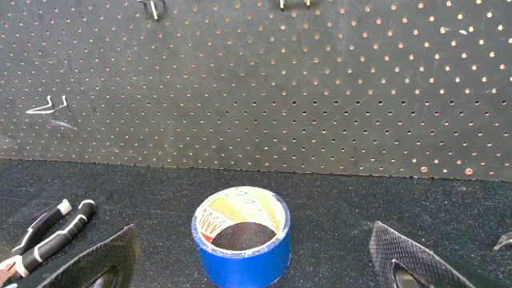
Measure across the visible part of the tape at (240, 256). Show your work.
Real size ~ 8.5 cm
Opposite edges: (193, 236), (290, 236)
Size in pixels = 290 - 193 = 97 px
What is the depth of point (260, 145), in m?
0.37
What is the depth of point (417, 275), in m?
0.07
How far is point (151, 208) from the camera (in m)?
0.34
